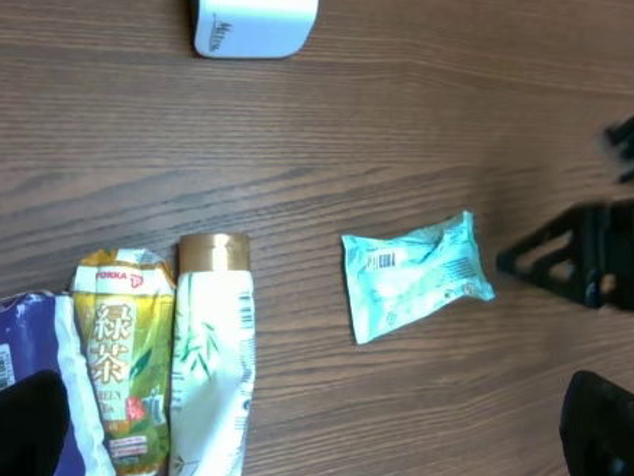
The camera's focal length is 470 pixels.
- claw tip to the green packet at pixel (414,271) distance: 32.0 centimetres
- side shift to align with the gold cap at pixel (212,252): 6.0 centimetres to the left
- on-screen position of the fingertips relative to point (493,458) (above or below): above
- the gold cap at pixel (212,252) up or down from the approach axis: down
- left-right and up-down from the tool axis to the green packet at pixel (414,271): 9.3 centimetres to the right, then 13.5 centimetres down
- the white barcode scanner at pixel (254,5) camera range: 32.8 centimetres
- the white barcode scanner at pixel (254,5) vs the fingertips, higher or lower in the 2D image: higher
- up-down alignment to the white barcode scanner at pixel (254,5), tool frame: 7.0 centimetres up
